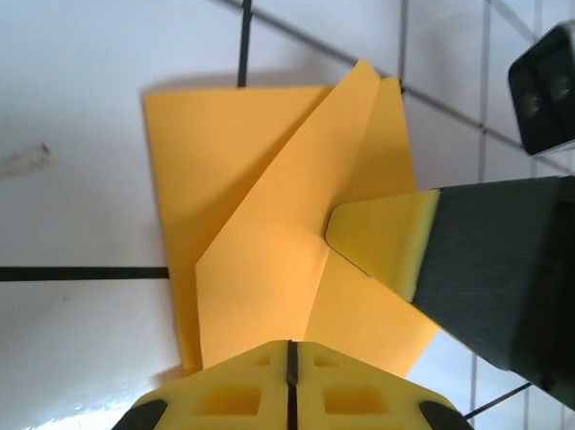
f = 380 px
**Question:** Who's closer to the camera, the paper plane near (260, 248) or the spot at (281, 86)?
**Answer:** the paper plane near (260, 248)

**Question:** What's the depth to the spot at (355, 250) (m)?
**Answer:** 0.128 m

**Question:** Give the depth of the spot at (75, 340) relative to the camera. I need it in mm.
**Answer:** 108 mm

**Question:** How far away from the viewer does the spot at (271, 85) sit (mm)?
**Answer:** 153 mm

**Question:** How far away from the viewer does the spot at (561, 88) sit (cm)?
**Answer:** 14.3 cm

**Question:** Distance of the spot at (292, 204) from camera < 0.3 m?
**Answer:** yes

